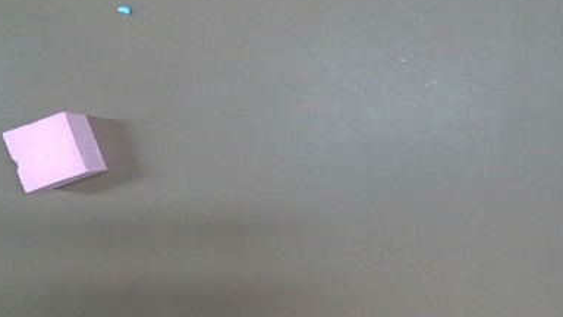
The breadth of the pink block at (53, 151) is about 7.6 cm.
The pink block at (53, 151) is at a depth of 52.5 cm.
